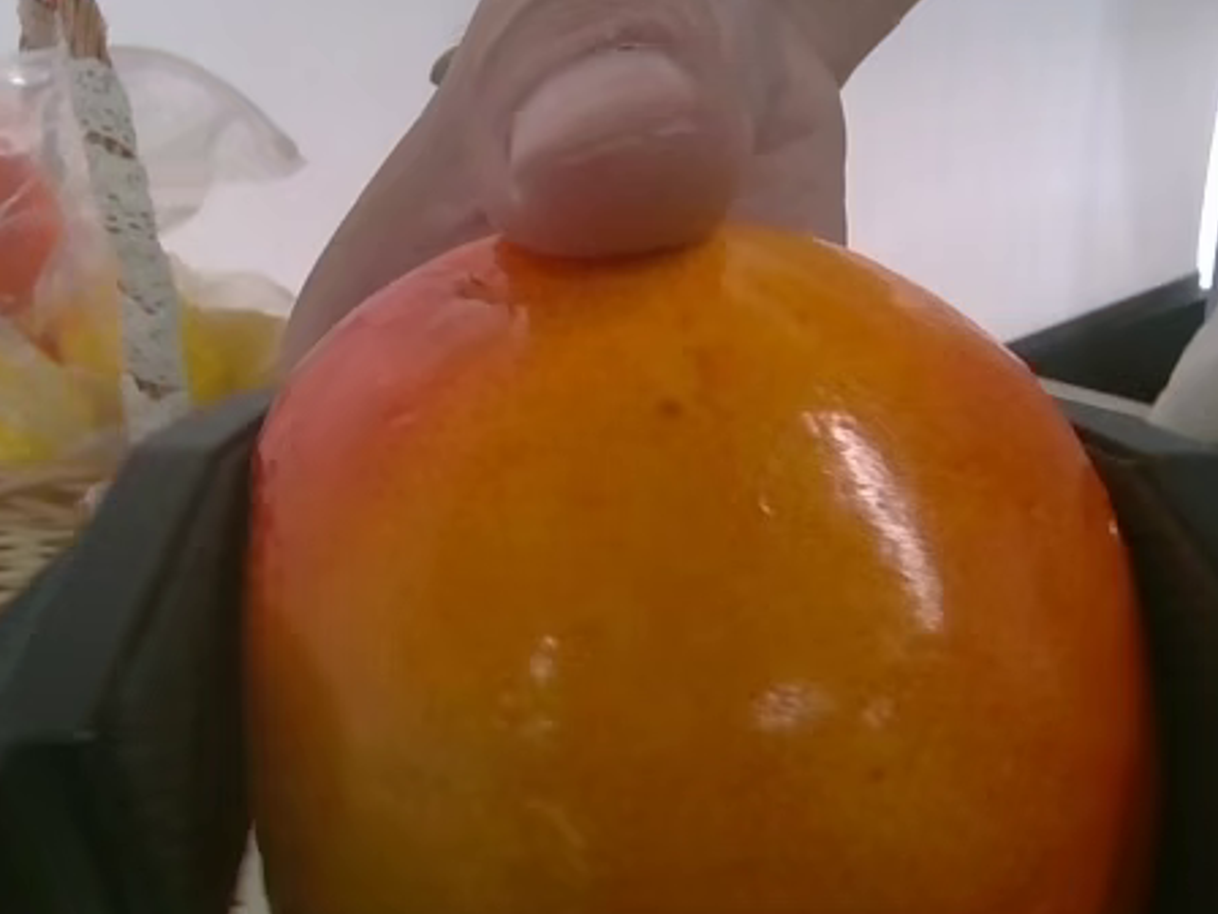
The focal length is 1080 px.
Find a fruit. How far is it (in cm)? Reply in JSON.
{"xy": [694, 613], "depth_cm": 6.3}
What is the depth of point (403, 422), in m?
0.072
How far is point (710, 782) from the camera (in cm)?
6.0
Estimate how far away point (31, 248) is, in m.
0.345
